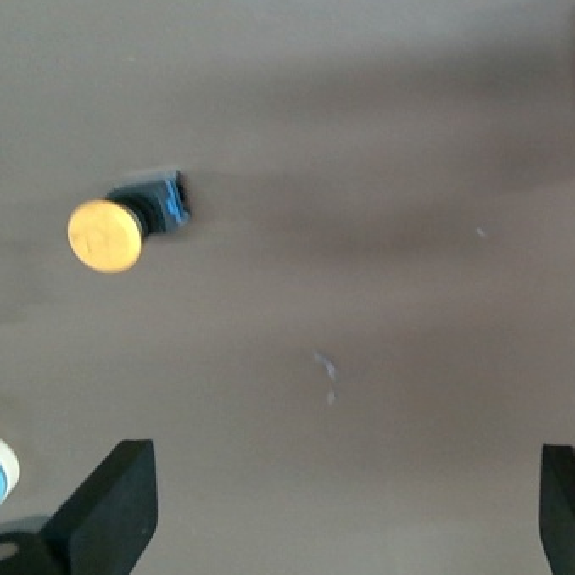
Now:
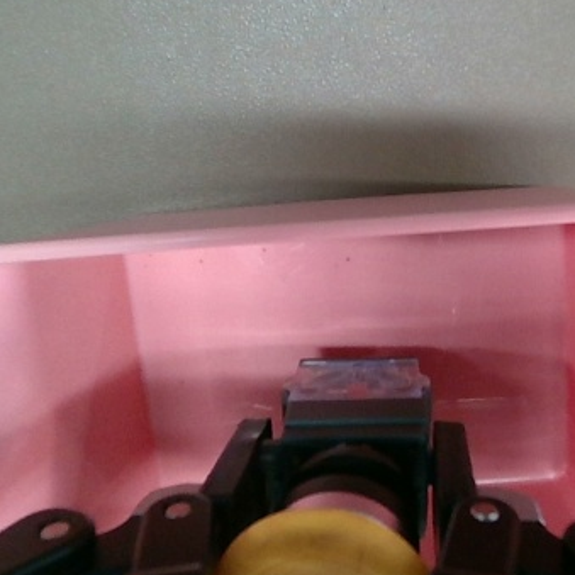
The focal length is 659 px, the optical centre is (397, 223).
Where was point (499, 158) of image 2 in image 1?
out of view
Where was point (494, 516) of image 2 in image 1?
on the gripper
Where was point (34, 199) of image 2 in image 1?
out of view
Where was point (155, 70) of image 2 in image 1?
out of view
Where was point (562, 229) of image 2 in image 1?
out of view
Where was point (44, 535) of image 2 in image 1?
on the gripper
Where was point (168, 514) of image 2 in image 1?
on the gripper
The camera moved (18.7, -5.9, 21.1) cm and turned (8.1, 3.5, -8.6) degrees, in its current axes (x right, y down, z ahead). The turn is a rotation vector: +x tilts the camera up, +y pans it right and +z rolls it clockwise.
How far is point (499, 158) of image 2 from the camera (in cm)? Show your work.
Match in image 1: out of view, so can't triangulate
Estimated depth ≈ 18.7 cm
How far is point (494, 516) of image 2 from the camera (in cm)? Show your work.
Match in image 1: it moves with the camera, so can't triangulate
Estimated depth ≈ 11.5 cm
